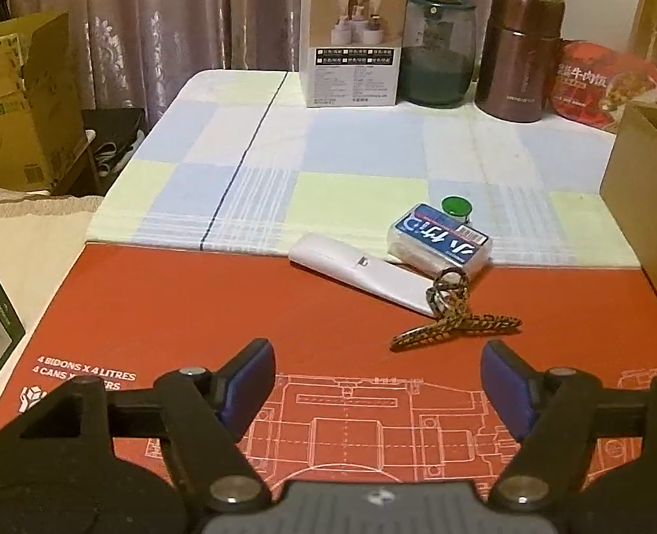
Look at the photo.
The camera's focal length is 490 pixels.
Q1. does the camera sit more than 30cm from the brown flask at 519,56
A) No B) Yes
A1. B

Q2. Between the red food pack at 607,82 and the blue label at 440,240, which is at greater depth?
A) the blue label B) the red food pack
A2. B

Q3. If I'm looking through this camera, how far away is the white carton at 354,39?
A) 187.8cm B) 61.5cm C) 89.2cm D) 129.4cm
A3. B

Q4. I need to know which is nearer the camera, the point at 31,31 or the point at 127,257.
A) the point at 127,257 B) the point at 31,31
A4. A

Q5. Please tell me the depth of the point at 463,343 as seen from the camera.
A) 37.9cm B) 26.1cm
A5. A

Q6. Depth check: which is nearer the camera, the point at 491,89 or the point at 124,411?
A) the point at 491,89 B) the point at 124,411
A6. B

Q7. How far is the white carton at 354,39 away from the brown flask at 519,56?
A) 12.0cm B) 3.1cm C) 6.1cm D) 23.6cm
A7. D

Q8. What distance is there between the blue label at 440,240 and the red food pack at 607,82?
A) 488.6cm B) 223.6cm C) 46.8cm D) 102.3cm
A8. C

